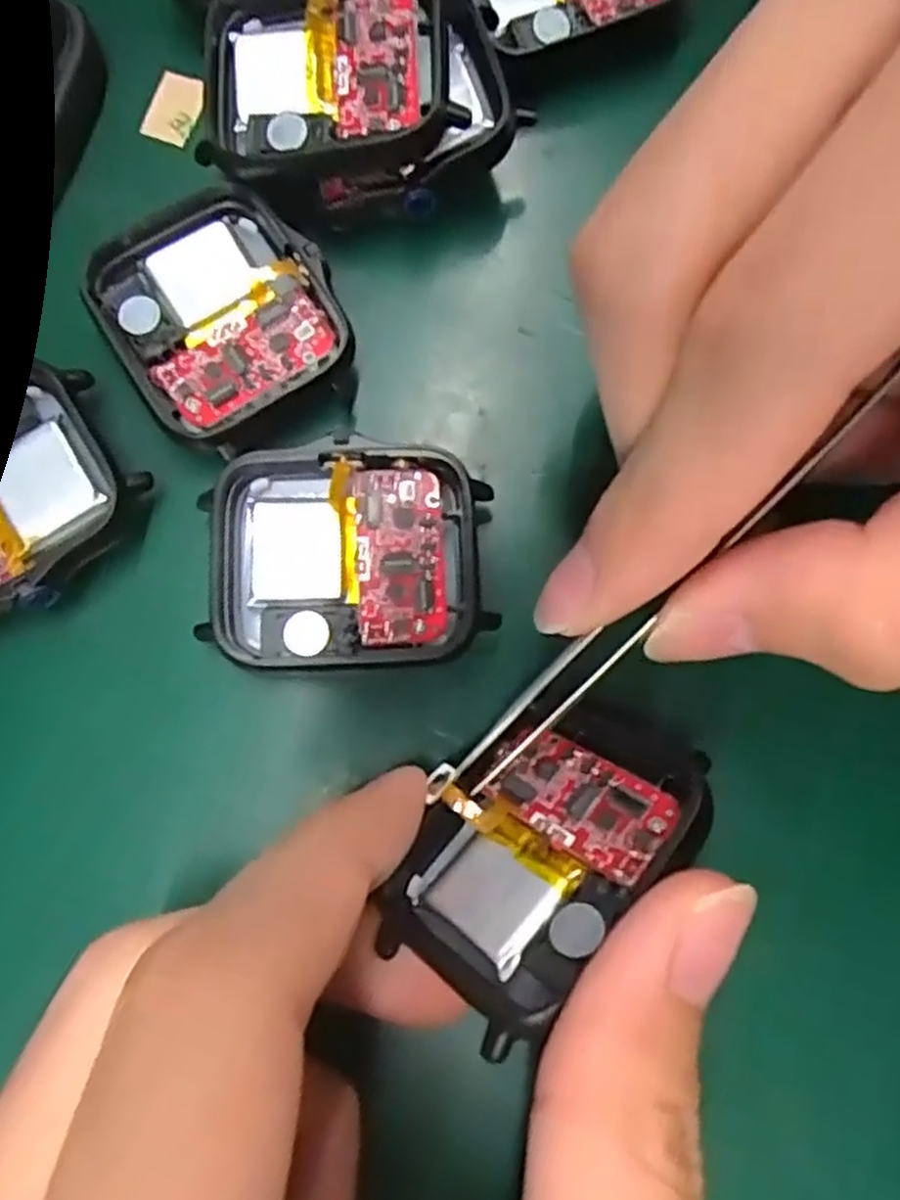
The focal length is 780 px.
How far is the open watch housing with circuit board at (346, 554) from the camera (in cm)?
13.0
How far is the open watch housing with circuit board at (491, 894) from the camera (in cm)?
11.1
